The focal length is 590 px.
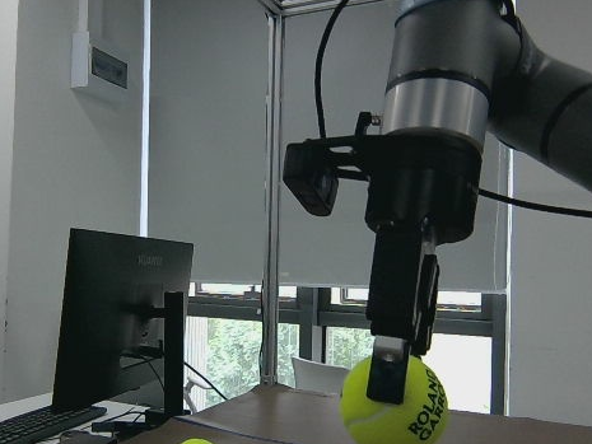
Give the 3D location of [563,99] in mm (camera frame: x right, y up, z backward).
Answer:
(191, 87, -440)

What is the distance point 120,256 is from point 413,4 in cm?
82.9

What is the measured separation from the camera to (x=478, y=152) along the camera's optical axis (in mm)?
406

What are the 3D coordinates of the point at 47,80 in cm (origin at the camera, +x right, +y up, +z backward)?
(-103.9, 59.2, -245.5)

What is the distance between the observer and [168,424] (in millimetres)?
1029

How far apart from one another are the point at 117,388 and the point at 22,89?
1.654m

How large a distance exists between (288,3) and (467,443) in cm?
106.0

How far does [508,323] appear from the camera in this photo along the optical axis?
2.422 meters

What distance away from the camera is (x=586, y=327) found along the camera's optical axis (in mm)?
2308

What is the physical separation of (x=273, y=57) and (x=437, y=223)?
1.168 m

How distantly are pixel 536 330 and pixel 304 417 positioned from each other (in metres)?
1.558

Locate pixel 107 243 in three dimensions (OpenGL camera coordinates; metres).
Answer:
(-0.347, -0.040, -1.071)

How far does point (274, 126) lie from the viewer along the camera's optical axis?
4.798ft

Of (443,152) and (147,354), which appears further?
(147,354)

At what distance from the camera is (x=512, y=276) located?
7.906 feet

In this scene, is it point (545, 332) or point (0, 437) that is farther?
point (545, 332)

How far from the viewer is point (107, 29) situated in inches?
110.85

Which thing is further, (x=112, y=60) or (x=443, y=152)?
(x=112, y=60)

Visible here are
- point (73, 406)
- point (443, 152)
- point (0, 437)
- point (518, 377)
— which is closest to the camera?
point (443, 152)

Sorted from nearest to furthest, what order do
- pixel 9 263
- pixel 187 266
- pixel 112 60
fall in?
pixel 187 266 < pixel 9 263 < pixel 112 60

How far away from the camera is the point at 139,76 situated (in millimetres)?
3029

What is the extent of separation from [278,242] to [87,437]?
0.615 metres

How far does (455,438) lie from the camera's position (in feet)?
3.370
